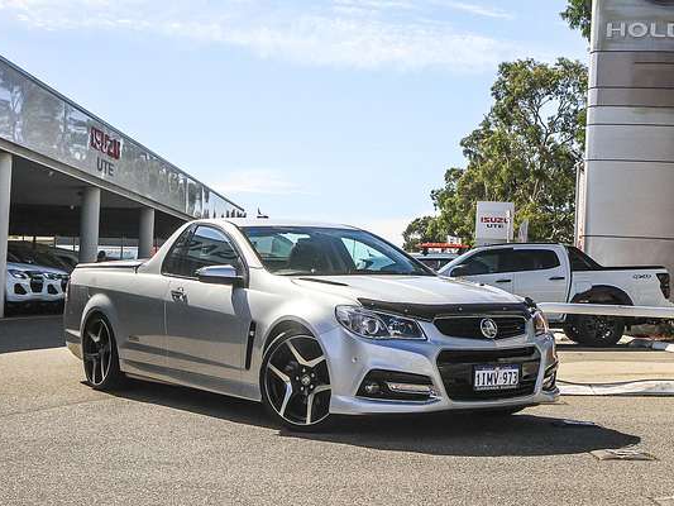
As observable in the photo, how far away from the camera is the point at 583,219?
856 inches

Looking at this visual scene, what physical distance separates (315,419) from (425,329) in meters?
0.97

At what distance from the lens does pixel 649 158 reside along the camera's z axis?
2119 cm

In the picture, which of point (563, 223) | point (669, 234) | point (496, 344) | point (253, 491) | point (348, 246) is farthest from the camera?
point (563, 223)

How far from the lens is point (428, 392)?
645cm

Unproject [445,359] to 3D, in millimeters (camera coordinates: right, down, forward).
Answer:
(702, 690, 6451)

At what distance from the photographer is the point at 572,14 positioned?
35.8 meters

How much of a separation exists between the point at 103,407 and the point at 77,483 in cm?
263

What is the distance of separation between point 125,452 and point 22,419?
151 cm

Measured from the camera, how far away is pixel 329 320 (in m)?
6.60

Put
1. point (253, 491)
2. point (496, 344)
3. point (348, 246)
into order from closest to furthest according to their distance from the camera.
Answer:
point (253, 491), point (496, 344), point (348, 246)

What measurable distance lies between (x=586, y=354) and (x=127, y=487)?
982 centimetres

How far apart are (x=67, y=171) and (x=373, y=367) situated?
18.7m

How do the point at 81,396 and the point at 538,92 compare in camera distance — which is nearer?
the point at 81,396

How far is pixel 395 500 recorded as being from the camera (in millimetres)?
5001

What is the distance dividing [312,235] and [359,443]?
6.99ft

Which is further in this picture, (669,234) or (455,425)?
(669,234)

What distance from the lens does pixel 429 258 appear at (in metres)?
20.8

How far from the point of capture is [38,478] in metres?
5.42

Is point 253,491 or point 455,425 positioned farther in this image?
point 455,425

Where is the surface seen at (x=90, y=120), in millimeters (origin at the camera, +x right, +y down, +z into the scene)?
(-6065, -3251, 24668)

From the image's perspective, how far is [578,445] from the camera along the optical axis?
21.5 feet

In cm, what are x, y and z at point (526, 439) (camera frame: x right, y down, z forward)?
(129, 126, 677)
